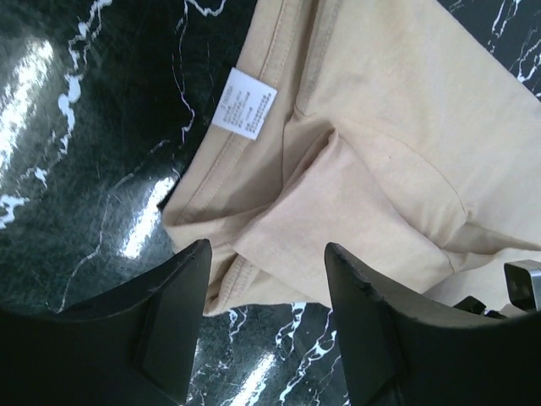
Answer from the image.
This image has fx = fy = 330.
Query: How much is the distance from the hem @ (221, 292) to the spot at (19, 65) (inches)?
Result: My estimate is 6 inches.
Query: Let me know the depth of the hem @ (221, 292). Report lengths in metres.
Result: The camera is 0.21 metres from the hem @ (221, 292).
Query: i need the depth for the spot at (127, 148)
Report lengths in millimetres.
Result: The camera is 172 millimetres from the spot at (127, 148).
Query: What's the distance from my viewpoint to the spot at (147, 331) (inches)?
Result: Around 3 inches.
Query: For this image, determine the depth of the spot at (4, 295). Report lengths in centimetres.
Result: Roughly 18 centimetres.
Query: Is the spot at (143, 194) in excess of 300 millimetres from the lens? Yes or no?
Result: No.
